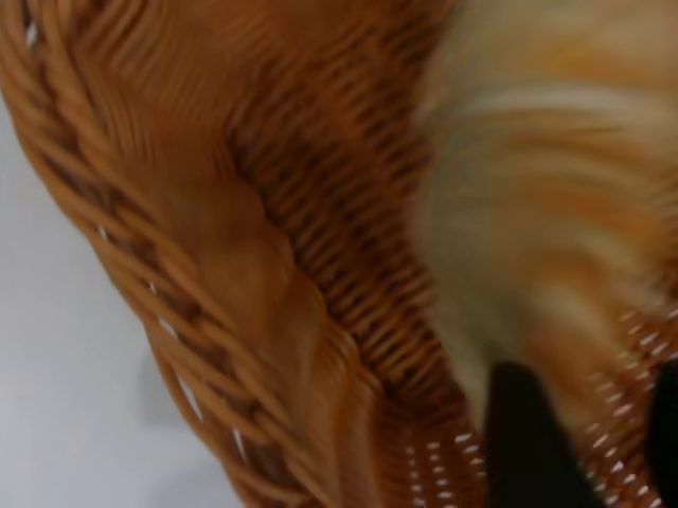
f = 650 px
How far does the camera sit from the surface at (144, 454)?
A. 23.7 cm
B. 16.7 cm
A.
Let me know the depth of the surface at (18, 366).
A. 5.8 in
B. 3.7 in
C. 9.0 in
C.
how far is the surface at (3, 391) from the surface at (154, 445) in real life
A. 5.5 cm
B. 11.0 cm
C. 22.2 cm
A.
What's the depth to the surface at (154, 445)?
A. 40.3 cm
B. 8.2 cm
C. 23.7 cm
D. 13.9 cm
C.
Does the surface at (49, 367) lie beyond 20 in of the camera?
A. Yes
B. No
B.
